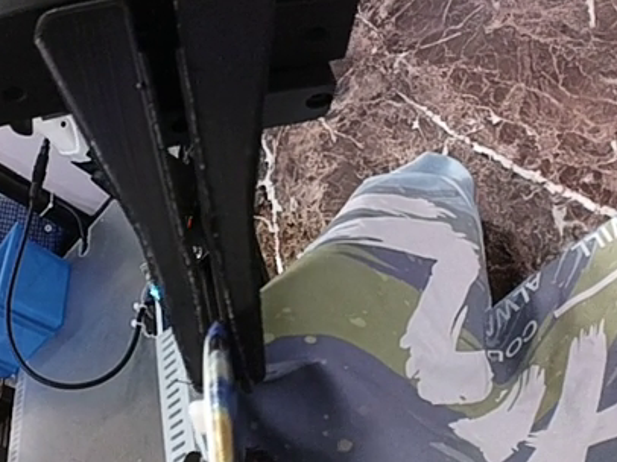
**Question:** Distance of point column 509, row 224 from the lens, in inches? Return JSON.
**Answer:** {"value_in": 12.0}

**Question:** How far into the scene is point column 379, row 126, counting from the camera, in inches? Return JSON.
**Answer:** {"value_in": 16.8}

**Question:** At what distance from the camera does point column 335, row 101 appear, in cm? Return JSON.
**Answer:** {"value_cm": 48.8}

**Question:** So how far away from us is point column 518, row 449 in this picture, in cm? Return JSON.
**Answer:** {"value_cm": 19.3}

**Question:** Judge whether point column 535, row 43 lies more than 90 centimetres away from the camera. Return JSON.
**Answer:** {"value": false}

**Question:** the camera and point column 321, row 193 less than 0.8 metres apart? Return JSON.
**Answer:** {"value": true}

